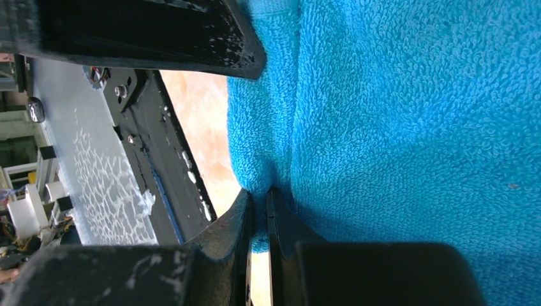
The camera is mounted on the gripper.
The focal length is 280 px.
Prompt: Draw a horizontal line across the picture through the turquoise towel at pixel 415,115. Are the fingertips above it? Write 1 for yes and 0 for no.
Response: 0

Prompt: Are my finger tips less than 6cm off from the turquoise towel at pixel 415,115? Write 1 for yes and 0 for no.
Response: 0

